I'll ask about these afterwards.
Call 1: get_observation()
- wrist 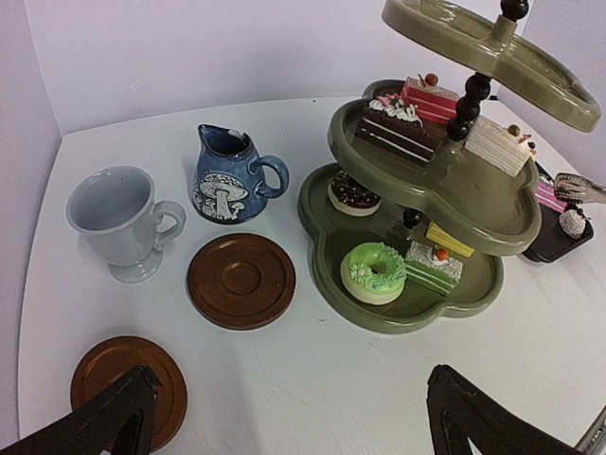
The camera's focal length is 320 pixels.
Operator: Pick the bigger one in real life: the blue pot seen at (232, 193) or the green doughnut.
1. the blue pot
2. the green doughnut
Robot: 1
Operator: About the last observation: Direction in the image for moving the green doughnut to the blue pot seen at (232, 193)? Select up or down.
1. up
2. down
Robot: 1
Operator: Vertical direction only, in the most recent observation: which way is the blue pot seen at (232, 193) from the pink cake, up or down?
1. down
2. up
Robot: 1
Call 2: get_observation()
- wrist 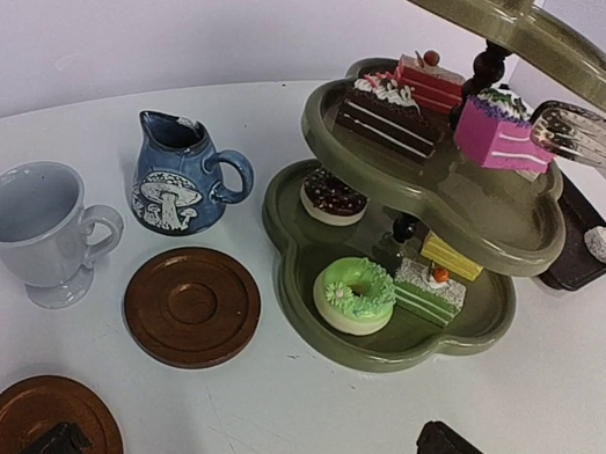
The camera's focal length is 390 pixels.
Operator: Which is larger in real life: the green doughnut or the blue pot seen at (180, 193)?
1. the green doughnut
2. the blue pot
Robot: 2
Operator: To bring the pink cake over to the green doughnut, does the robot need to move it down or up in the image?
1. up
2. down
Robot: 2
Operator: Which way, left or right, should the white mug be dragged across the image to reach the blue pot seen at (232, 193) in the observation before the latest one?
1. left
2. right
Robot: 2
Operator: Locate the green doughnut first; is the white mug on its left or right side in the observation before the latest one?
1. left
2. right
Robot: 1
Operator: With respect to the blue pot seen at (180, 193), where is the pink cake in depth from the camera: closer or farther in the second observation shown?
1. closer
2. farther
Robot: 1
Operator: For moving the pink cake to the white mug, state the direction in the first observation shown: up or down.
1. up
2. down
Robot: 2
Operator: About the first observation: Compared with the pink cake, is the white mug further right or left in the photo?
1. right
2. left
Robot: 2
